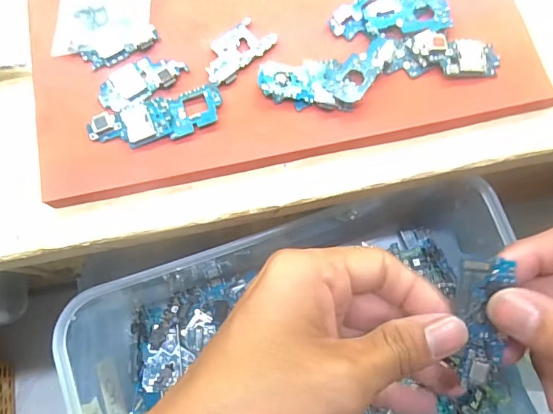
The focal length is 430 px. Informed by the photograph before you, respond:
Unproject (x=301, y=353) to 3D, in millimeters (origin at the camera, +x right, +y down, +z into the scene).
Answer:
(9, 52, 151)

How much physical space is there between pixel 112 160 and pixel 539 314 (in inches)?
7.66

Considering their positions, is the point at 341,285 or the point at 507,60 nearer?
the point at 341,285

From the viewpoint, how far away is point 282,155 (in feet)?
0.663

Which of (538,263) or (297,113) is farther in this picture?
(297,113)

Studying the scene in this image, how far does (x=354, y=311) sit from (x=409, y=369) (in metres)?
0.037

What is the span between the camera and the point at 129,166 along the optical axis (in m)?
0.203

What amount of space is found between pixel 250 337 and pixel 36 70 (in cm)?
16.9

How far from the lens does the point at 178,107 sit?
202 millimetres

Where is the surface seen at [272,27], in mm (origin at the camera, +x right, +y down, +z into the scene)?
(-2, -91, 215)

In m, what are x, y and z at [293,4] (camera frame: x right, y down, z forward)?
(0.009, -0.104, 0.220)

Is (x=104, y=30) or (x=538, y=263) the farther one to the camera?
(x=104, y=30)

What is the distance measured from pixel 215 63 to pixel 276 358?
0.457 ft

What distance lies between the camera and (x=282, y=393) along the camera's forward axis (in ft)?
0.474

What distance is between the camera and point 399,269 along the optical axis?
19.2 centimetres

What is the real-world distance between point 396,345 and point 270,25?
0.162 metres

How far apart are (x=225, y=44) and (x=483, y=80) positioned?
128 mm

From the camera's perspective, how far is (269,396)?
14.4 cm

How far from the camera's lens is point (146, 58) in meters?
0.211

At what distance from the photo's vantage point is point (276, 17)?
0.712ft

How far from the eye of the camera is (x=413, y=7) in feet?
0.690
